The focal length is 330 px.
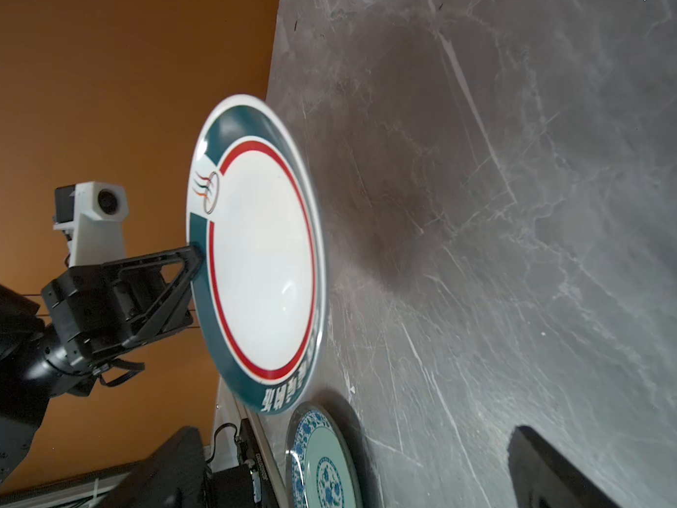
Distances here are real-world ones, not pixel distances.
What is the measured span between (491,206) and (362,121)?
165 mm

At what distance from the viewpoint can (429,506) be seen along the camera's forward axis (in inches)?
8.44

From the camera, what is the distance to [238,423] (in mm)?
602

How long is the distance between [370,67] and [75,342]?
12.35 inches

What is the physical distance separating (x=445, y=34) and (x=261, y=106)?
144 mm

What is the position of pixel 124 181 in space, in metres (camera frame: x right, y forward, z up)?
(-0.349, 0.558, 0.111)

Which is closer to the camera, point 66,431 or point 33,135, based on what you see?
point 33,135

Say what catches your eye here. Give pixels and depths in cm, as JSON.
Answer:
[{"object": "teal floral plate", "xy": [326, 482], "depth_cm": 32.1}]

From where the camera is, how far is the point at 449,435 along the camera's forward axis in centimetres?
20.3

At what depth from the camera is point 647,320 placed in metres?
0.12

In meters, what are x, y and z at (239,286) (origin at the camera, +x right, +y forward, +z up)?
(-0.070, 0.239, -0.021)

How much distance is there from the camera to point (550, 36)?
0.16m

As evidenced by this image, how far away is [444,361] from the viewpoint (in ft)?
0.69

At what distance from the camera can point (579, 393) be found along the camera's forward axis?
0.14m

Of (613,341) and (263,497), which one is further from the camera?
(263,497)

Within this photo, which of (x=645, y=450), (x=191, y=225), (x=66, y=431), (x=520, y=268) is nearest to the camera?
(x=645, y=450)

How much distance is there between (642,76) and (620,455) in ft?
0.48

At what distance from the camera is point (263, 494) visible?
0.46 meters
